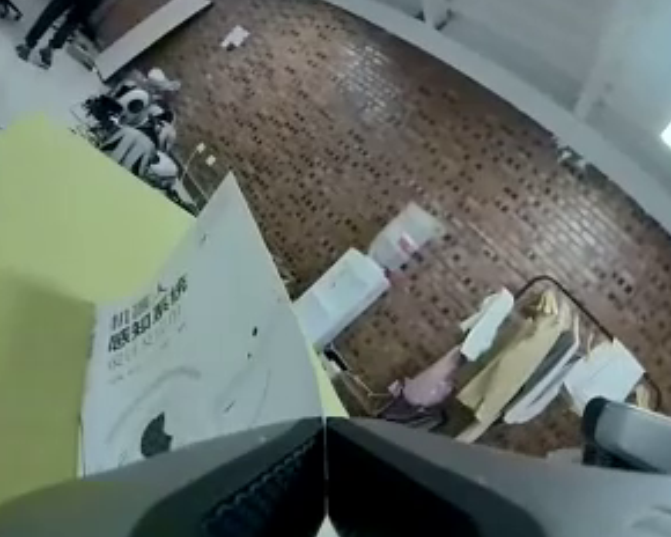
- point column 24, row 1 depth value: 2.78m
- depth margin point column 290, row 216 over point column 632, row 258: 0.86m
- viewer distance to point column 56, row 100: 2.16m
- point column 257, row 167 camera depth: 3.02m
